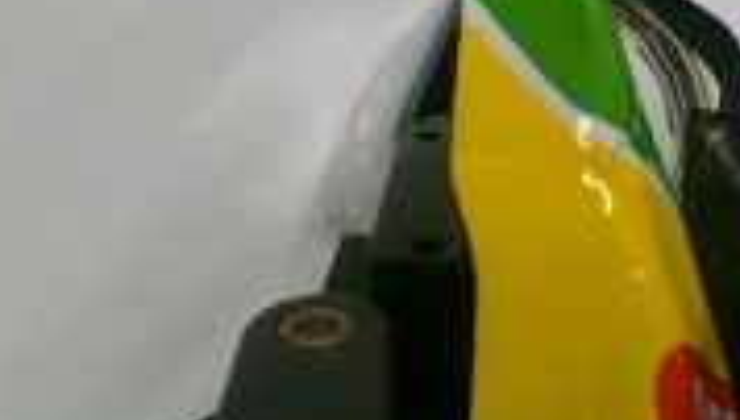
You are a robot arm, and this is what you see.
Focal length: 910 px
Q: please estimate depth for the spot at <35, 101>
(in cm)
A: About 24.0 cm.
Q: Is the spot at <309, 168> or the spot at <521, 388> the nearer one?
A: The spot at <521, 388> is in front.
Q: What's the range from the camera to the spot at <31, 289>? (in cm)
A: Its depth is about 23.3 cm.
Q: For this image, is the spot at <438, 197> less than 5 cm away from the camera? Reply YES or NO.
A: NO
Q: Depth estimate for the spot at <97, 401>, please. (in cm)
A: It's roughly 23.3 cm from the lens.
Q: Could you work out the distance between the spot at <35, 101> and the spot at <438, 197>? (in cm)
A: Estimated: 17.6 cm.
Q: What's the distance to the spot at <525, 247> from the camera position? (in cm)
A: The camera is 7.9 cm from the spot at <525, 247>.
